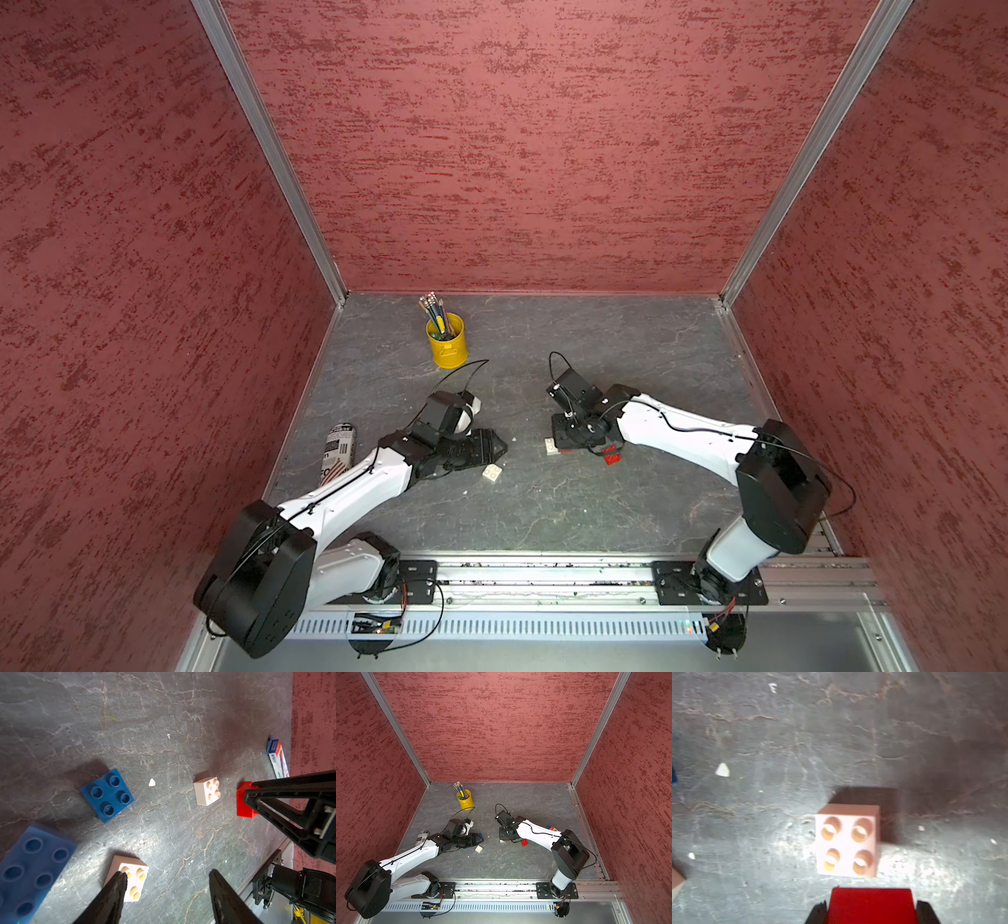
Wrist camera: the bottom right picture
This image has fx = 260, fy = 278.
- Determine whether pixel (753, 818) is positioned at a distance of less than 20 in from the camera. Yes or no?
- yes
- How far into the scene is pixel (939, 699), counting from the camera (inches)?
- 5.1 in
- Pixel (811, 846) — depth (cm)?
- 16.9 cm
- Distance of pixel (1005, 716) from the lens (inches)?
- 4.8 in
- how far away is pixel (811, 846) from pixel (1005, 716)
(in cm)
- 12.8 cm
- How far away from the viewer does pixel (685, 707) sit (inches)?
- 6.7 in
